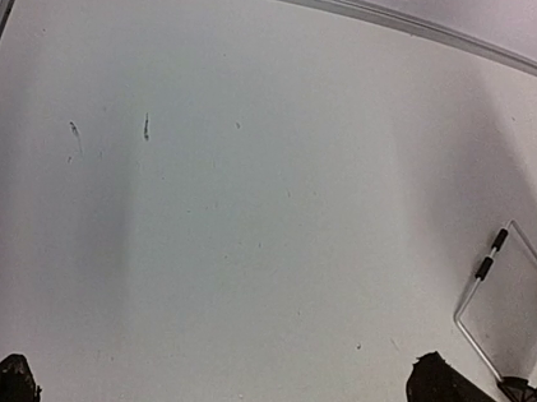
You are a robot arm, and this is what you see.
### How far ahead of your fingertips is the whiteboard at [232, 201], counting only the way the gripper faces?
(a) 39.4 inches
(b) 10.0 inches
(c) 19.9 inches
(b) 10.0 inches

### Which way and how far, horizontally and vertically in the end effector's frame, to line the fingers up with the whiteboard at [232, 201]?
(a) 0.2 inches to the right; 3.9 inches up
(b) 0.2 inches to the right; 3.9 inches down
(b) 0.2 inches to the right; 3.9 inches down

